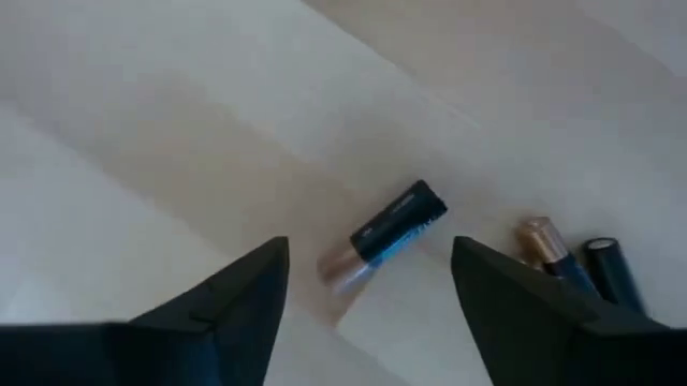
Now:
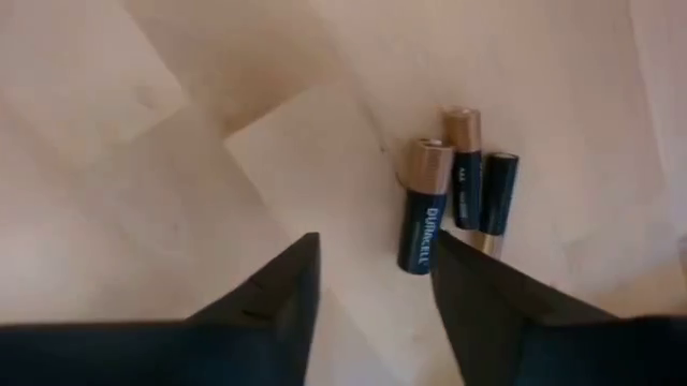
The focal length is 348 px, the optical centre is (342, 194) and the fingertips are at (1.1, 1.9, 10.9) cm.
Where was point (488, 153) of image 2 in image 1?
[581, 247]
